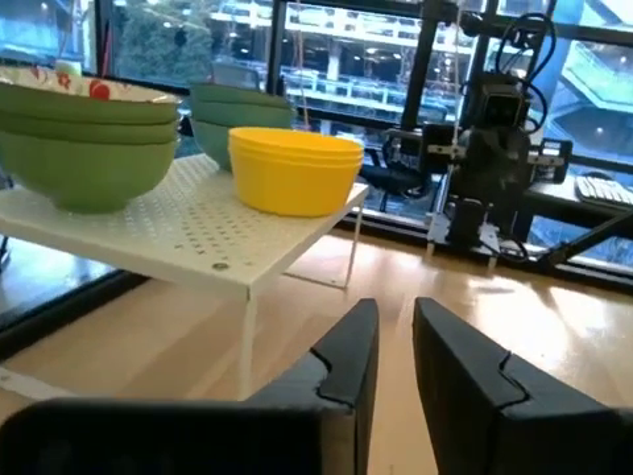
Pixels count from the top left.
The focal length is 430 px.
Say the depth of the point at (624, 62). In millimetres, please. Leave out the unit.
1935
Who's closer to the camera, the point at (371, 385) or the point at (75, 385)?
point at (371, 385)
Quick one: the point at (94, 391) nearer the lens than the point at (582, 89)?
Yes
